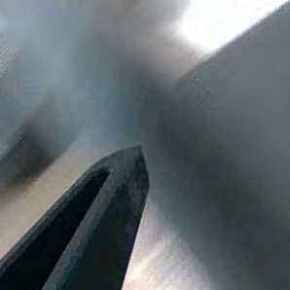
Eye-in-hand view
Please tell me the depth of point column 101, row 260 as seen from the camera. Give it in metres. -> Roughly 0.096 m.
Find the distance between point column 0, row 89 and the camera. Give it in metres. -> I'd estimate 1.566 m.
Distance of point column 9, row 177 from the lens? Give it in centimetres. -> I'd estimate 158.6 cm.
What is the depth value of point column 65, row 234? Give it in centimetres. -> Roughly 9.6 cm.
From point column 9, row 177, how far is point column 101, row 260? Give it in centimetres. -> 151.8 cm or so.
